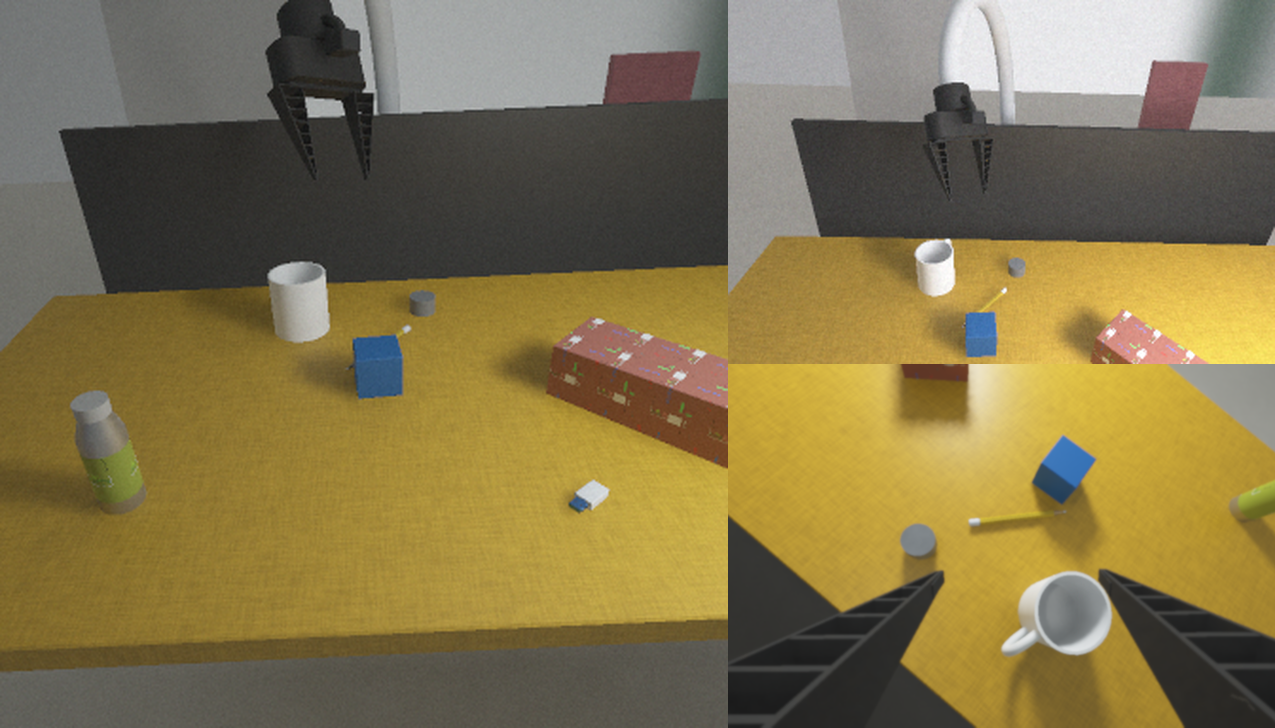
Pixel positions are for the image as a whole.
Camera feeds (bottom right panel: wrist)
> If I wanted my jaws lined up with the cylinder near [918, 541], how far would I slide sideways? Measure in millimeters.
114 mm to the left, more or less.
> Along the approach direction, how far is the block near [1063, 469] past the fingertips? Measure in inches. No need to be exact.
Around 8 in to go.
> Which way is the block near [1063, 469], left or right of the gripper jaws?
Should be right.
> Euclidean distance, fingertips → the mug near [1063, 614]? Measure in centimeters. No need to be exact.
About 21 cm from the mug near [1063, 614].
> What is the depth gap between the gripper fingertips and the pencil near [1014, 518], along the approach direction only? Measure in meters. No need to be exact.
Looks like 0.21 m.
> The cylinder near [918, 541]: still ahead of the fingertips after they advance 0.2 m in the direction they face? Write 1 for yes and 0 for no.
0
